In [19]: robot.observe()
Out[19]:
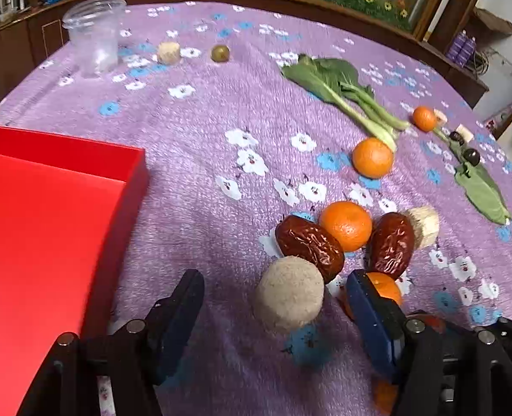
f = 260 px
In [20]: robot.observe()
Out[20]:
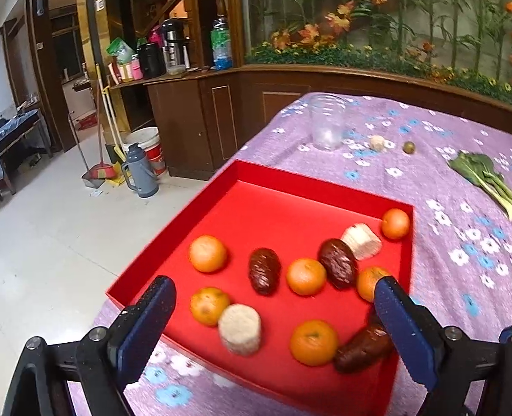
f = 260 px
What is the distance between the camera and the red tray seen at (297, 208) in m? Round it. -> 0.31
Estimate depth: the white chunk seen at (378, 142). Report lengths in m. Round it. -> 0.41
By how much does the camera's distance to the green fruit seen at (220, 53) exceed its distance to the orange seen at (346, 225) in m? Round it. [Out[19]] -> 0.13
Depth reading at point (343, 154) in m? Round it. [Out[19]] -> 0.22
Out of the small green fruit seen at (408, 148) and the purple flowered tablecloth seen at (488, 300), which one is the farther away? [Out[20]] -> small green fruit
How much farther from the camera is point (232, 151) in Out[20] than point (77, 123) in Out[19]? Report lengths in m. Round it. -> 1.47
